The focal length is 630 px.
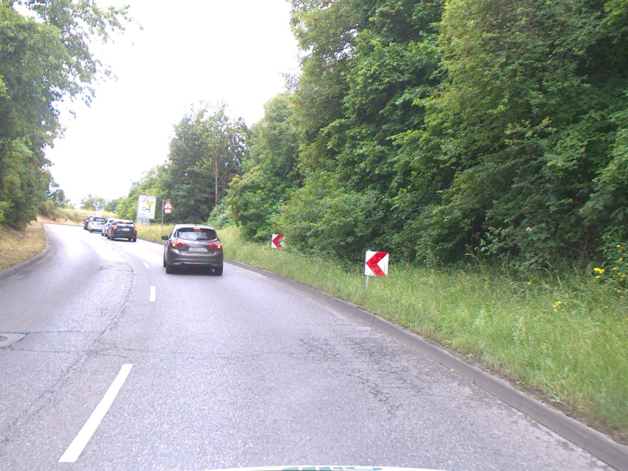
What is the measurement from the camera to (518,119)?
1182 centimetres

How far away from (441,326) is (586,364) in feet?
9.73

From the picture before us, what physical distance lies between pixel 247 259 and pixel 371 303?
541 inches

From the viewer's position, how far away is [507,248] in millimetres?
13452

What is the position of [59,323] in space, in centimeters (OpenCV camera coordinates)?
(-398, 130, 981)

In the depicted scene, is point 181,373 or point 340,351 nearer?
point 181,373

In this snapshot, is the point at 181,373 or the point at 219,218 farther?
the point at 219,218

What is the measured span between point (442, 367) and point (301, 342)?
2197mm

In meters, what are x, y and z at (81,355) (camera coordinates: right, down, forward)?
(-2.82, 1.39, 7.61)

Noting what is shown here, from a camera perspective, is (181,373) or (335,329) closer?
(181,373)

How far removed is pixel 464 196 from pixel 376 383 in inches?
272

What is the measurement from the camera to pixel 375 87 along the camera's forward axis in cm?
1760

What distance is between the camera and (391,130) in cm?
1789

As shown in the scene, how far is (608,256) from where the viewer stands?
9871mm

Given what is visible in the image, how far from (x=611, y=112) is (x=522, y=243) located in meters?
2.47

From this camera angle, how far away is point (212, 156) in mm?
65854

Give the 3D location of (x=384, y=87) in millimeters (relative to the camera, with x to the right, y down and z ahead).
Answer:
(1907, -3850, 17313)

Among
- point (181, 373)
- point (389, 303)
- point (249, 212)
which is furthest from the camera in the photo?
point (249, 212)

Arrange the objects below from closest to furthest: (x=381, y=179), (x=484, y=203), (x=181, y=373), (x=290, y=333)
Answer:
(x=181, y=373), (x=290, y=333), (x=484, y=203), (x=381, y=179)

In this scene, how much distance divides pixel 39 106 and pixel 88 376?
15361 mm

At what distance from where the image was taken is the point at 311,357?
783 centimetres

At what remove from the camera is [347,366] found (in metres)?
7.32

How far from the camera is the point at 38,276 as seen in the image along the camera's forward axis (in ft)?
55.7
